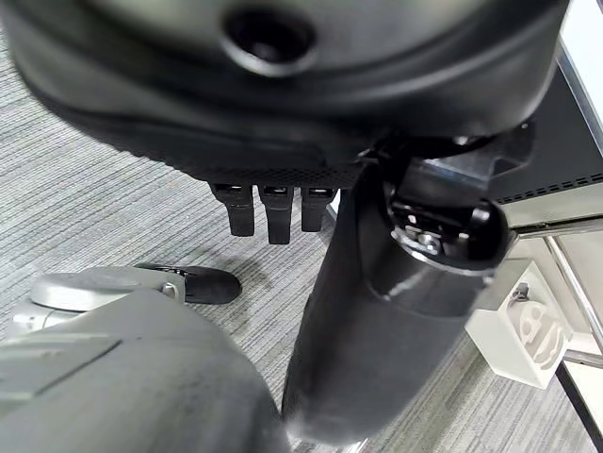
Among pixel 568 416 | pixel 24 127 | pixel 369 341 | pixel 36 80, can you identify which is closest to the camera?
pixel 36 80

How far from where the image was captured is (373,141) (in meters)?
0.062

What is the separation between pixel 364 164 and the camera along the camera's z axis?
0.077m

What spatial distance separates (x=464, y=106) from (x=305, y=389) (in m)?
0.093

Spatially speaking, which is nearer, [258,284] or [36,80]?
[36,80]

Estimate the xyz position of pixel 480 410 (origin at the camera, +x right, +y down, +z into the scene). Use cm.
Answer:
(50.7, 52.7, 87.6)

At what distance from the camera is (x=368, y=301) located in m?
0.070

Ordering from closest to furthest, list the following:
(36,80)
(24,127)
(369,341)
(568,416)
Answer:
1. (36,80)
2. (369,341)
3. (24,127)
4. (568,416)

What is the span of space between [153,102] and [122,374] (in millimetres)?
120

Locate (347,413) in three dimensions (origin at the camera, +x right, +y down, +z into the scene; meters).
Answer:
(0.010, 0.056, 0.091)

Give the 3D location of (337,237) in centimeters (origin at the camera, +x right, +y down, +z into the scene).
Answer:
(0.6, 0.0, 7.8)

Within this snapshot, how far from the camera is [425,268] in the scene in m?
0.062

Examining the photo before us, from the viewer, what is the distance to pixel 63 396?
0.105 m

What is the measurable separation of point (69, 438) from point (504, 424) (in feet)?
3.939

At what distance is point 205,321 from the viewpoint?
0.179 metres

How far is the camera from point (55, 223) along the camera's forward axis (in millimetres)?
524

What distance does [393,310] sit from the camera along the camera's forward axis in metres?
0.068

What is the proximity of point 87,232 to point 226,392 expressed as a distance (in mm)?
573

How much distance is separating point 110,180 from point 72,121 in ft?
2.037

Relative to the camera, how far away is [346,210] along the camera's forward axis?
0.076m

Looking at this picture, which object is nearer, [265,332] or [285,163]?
[285,163]

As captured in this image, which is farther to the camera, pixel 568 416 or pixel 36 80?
pixel 568 416

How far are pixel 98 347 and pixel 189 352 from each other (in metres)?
0.042
